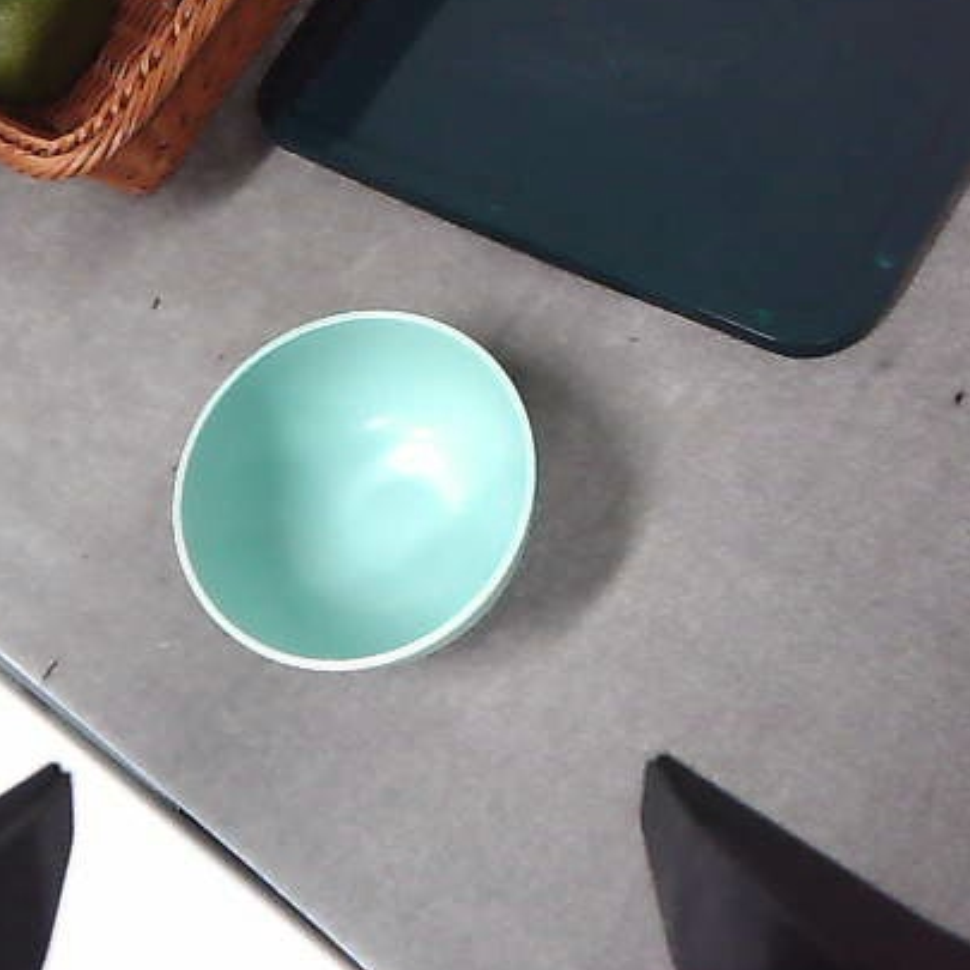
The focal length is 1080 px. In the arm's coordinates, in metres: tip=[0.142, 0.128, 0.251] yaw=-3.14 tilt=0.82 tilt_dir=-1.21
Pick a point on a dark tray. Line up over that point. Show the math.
Dark tray: at (738, 144)
Going straight down, the gripper lands at: (627, 909)
Offset right in the image ≈ 0.061 m
Offset up in the image ≈ 0.257 m
Image right, in the arm's axes = (cos(yaw), sin(yaw)) = (cos(-3.14), sin(-3.14)) = (-1.000, -0.002)
Image up, in the arm's axes = (-sin(yaw), cos(yaw)) = (0.002, -1.000)
Move = offset right · image right + offset up · image up = 0.061 · (-1.000, -0.002) + 0.257 · (0.002, -1.000) = (-0.060, -0.257) m
Goal = tip + move = (0.142, 0.128) + (-0.060, -0.257) = (0.082, -0.129) m
Distance to move = √((-0.060)² + (-0.257)²) = 0.264 m
Lined up to begin with (within 0.02 m)? 0.264 ≥ 0.02, so no
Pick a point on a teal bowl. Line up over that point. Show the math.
Teal bowl: at (355, 473)
Going straight down, the gripper lands at: (627, 909)
Offset right in the image ≈ -0.084 m
Offset up in the image ≈ 0.151 m
Image right, in the arm's axes = (cos(yaw), sin(yaw)) = (cos(-3.14), sin(-3.14)) = (-1.000, -0.002)
Image up, in the arm's axes = (-sin(yaw), cos(yaw)) = (0.002, -1.000)
Move = offset right · image right + offset up · image up = -0.084 · (-1.000, -0.002) + 0.151 · (0.002, -1.000) = (0.084, -0.151) m
Goal = tip + move = (0.142, 0.128) + (0.084, -0.151) = (0.226, -0.023) m
Distance to move = √(0.084² + (-0.151)²) = 0.173 m
Lined up to begin with (within 0.02 m)? 0.173 ≥ 0.02, so no
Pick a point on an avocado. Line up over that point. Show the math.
Avocado: at (32, 25)
Going straight down, the gripper lands at: (627, 909)
Offset right in the image ≈ -0.206 m
Offset up in the image ≈ 0.348 m
Image right, in the arm's axes = (cos(yaw), sin(yaw)) = (cos(-3.14), sin(-3.14)) = (-1.000, -0.002)
Image up, in the arm's axes = (-sin(yaw), cos(yaw)) = (0.002, -1.000)
Move = offset right · image right + offset up · image up = -0.206 · (-1.000, -0.002) + 0.348 · (0.002, -1.000) = (0.207, -0.348) m
Goal = tip + move = (0.142, 0.128) + (0.207, -0.348) = (0.349, -0.220) m
Distance to move = √(0.207² + (-0.348)²) = 0.405 m
Lined up to begin with (within 0.02 m)? 0.405 ≥ 0.02, so no
